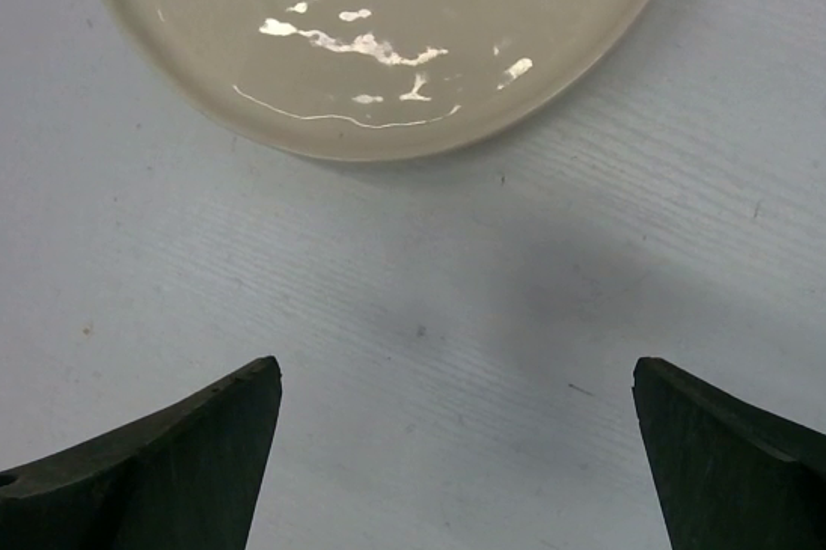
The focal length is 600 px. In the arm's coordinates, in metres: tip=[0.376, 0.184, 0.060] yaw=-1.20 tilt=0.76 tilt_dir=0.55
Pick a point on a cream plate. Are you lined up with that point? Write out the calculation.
Cream plate: at (379, 21)
Spot straight below the gripper: (487, 325)
Error right in the picture: about -0.038 m
Error up in the picture: about 0.110 m
Picture right, in the arm's axes = (cos(yaw), sin(yaw)) = (cos(-1.20), sin(-1.20)) = (0.362, -0.932)
Picture up, in the arm's axes = (-sin(yaw), cos(yaw)) = (0.932, 0.362)
Move = error right * picture right + error up * picture up = -0.038 * (0.362, -0.932) + 0.110 * (0.932, 0.362) = (0.089, 0.075) m
Goal = tip + move = (0.376, 0.184) + (0.089, 0.075) = (0.465, 0.259) m
Length of the move = sqrt(0.089^2 + 0.075^2) = 0.116 m
Lined up (within 0.02 m)? 0.116 >= 0.02, so no
